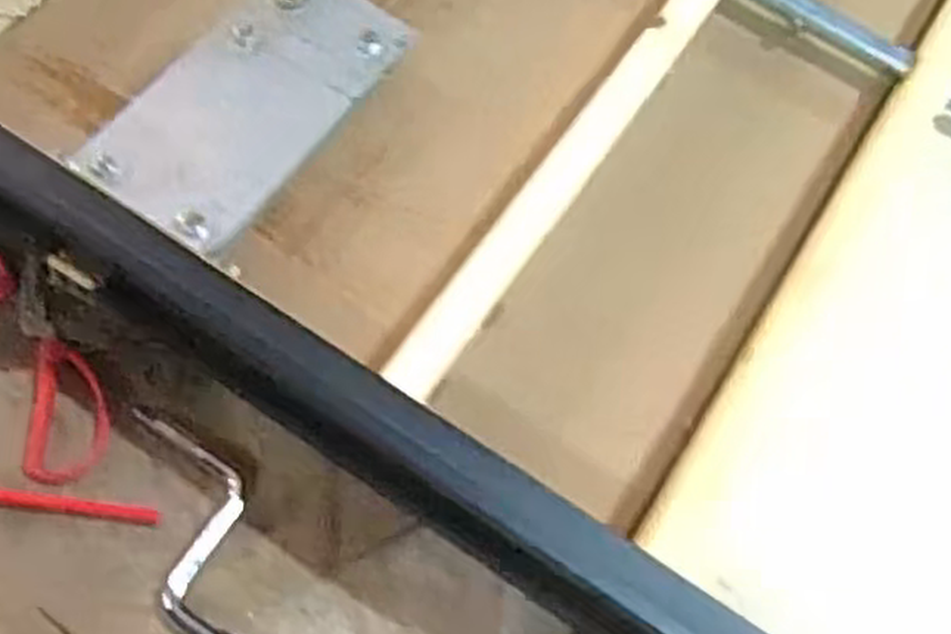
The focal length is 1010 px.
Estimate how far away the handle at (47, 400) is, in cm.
63.9
